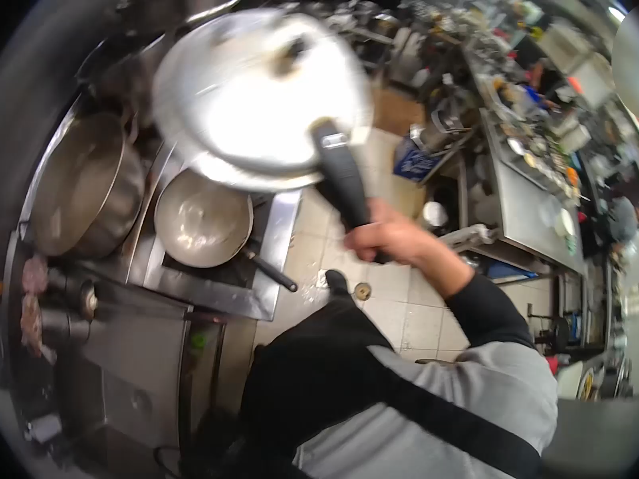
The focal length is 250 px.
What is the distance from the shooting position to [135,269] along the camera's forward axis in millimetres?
572

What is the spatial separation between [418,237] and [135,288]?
2.659ft

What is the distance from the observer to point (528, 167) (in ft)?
2.477

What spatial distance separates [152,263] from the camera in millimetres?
643

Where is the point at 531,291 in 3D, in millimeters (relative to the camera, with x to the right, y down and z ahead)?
(1910, 461, 1572)

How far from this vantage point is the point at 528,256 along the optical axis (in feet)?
3.119

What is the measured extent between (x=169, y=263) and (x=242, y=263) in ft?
0.811

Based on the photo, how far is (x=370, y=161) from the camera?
1.563 meters

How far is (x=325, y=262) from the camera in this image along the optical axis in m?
1.496

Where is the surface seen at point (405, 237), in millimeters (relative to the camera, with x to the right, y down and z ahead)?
(102, -3, 281)

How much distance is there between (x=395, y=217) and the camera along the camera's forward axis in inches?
11.70

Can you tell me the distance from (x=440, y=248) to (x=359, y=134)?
0.604ft

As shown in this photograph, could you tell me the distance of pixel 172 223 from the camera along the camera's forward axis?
0.657 meters

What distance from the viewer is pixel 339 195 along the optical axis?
0.283 meters

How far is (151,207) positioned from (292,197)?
0.438 m

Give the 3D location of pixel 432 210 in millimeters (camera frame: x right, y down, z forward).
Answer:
(701, -184, 1421)
